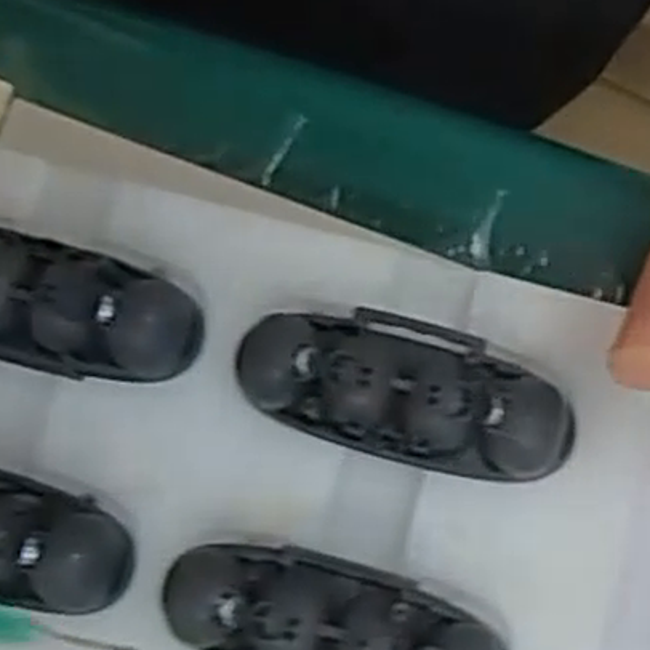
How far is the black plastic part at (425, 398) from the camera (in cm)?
22.0
